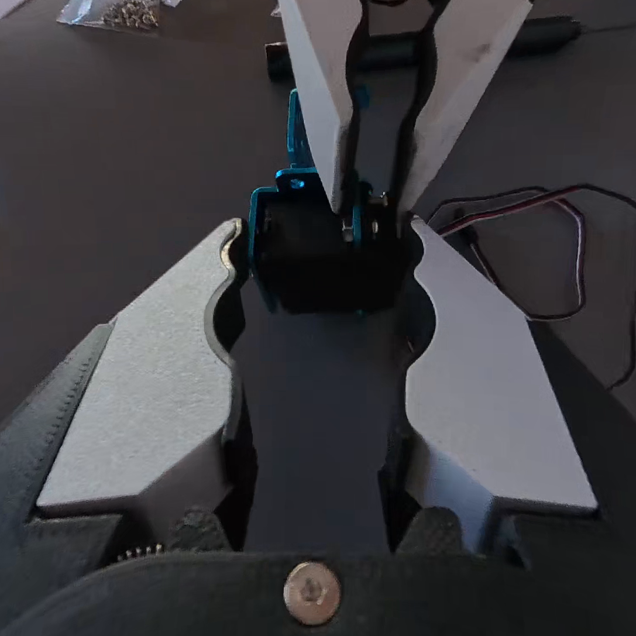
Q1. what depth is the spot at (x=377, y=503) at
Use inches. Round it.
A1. 6 in, roughly.

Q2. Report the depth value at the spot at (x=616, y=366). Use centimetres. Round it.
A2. About 17 cm from the camera.

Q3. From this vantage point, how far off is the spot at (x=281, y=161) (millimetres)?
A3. Roughly 207 mm from the viewpoint.

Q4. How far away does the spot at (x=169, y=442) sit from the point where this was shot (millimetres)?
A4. It's about 73 mm away.

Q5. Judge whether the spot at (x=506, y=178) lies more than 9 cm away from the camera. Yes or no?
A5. yes

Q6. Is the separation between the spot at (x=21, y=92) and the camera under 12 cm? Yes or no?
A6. no

